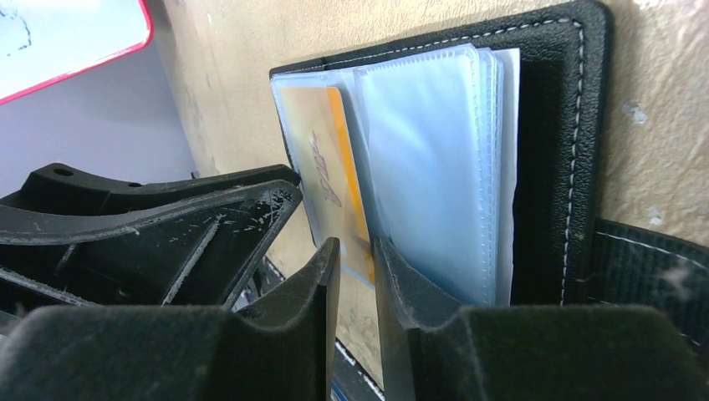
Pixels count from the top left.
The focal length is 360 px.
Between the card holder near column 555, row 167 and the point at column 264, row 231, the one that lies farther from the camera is the point at column 264, row 231.
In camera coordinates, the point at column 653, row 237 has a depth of 6.7 centimetres.
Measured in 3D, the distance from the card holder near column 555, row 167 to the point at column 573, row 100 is 1.4 centimetres.
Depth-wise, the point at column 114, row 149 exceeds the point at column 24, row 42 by 19.7 centimetres.
